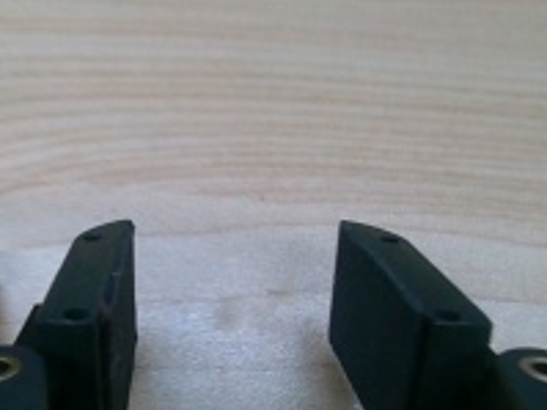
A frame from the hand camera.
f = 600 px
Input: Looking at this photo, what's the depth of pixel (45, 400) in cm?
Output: 5.8 centimetres
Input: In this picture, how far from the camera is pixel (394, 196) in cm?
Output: 13.8 centimetres
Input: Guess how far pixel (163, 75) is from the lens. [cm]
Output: 15.1 centimetres
